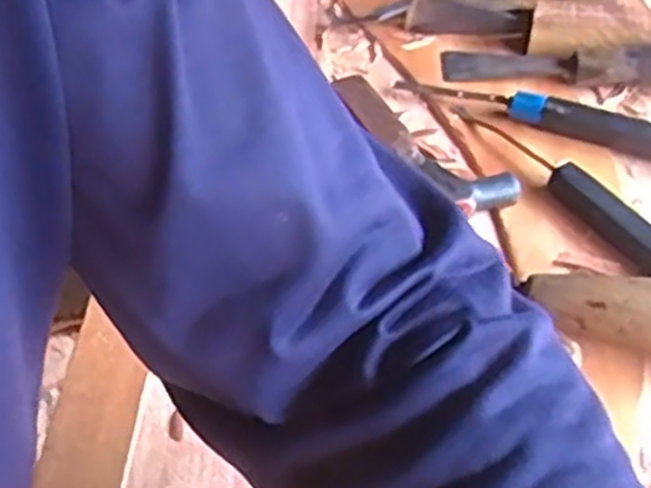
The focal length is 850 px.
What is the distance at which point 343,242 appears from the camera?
0.841ft

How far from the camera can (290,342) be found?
0.854 feet

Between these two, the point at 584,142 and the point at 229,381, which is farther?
the point at 584,142

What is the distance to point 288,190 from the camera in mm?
241

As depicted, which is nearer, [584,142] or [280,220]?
[280,220]

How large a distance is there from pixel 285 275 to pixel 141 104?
2.63 inches

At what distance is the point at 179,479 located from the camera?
41.5 centimetres

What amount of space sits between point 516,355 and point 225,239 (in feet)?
0.313

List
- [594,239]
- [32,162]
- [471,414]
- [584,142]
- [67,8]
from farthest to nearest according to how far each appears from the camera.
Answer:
[584,142], [594,239], [471,414], [32,162], [67,8]

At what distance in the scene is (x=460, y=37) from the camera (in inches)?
26.21

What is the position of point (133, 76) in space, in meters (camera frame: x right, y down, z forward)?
(-0.049, -0.043, 0.216)

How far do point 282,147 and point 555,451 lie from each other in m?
0.118

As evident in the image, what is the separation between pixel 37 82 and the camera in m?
0.212

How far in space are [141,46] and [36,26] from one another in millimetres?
26

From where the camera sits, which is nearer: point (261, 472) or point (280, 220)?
point (280, 220)

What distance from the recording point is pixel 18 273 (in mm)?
242

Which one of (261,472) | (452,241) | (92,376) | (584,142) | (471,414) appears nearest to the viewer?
(471,414)

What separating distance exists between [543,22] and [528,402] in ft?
1.476

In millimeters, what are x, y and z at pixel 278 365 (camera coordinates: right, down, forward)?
(-15, 38, 262)

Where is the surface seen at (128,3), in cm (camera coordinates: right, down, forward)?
(-4.9, -5.9, 20.7)

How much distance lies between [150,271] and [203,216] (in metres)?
0.029

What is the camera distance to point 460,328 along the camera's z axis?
26.1 centimetres

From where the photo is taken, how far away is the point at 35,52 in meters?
0.205
